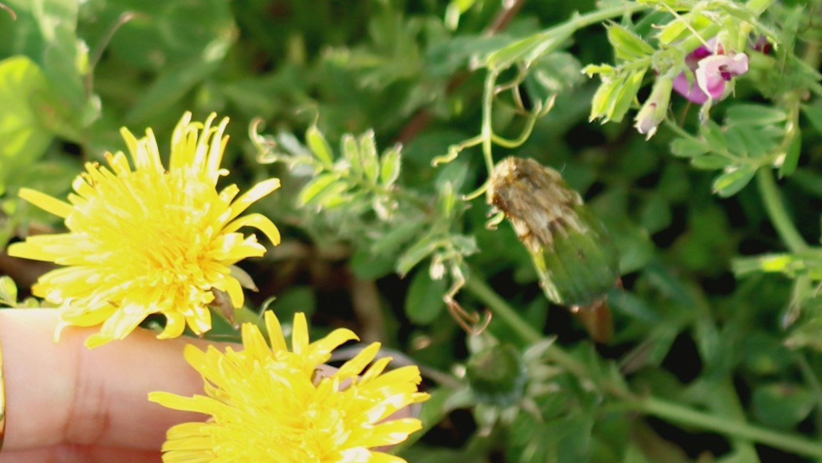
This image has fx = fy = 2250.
The range from the camera to the yellow dandelion flower at (151, 235) is 290 millimeters.
Seen from the camera, point (172, 14) lies at a depth of 364 millimeters.
The real-world distance between the yellow dandelion flower at (151, 235) and point (679, 452) is approximately 111 millimeters.
Relative to the camera, point (679, 452) sits at a depth of 359 millimeters.
By my estimate, point (746, 380) is 359 millimeters from the camera.
Relative to the camera, point (345, 426) sits at a depth of 279 millimeters.
